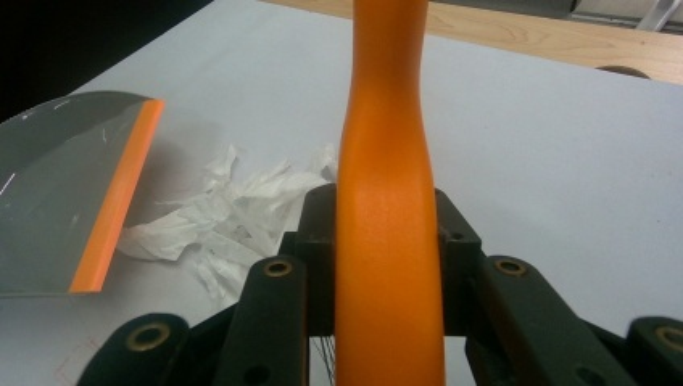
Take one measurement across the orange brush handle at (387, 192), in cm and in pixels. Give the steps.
True size: about 2.3 cm
Opposite edges: (339, 192), (434, 192)
Size in the image = 434 - 339 = 95 px
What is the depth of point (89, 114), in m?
0.287
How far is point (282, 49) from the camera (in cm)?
41.0
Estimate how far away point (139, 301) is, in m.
0.241
